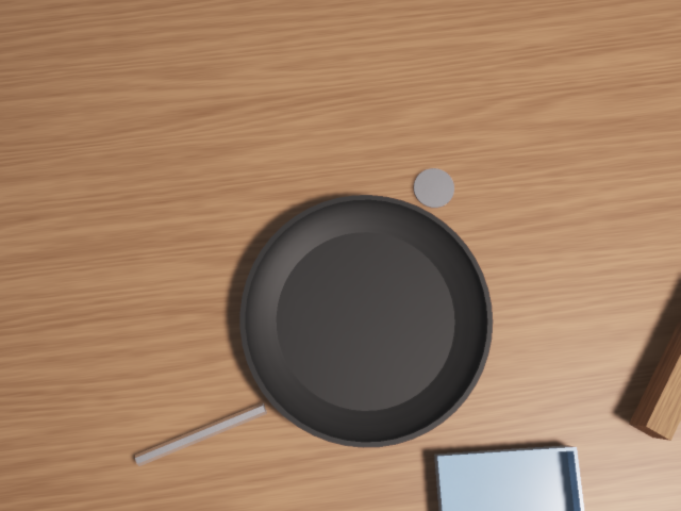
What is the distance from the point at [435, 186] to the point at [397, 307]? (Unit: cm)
7.4 cm
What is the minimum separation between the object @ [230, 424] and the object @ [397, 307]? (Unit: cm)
1.0 cm
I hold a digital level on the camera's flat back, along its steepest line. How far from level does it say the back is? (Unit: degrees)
11 deg
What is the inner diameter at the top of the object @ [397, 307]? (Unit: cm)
13.1 cm
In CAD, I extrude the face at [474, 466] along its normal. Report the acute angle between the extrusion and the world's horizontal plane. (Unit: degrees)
90 deg
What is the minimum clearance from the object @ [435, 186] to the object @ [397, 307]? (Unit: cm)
1.4 cm
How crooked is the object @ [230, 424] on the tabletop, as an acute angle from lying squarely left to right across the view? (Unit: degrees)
22 deg
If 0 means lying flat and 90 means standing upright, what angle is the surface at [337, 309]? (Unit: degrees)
0 deg
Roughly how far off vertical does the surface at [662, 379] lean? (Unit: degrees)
1 deg
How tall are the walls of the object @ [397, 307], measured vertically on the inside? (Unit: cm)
1.3 cm
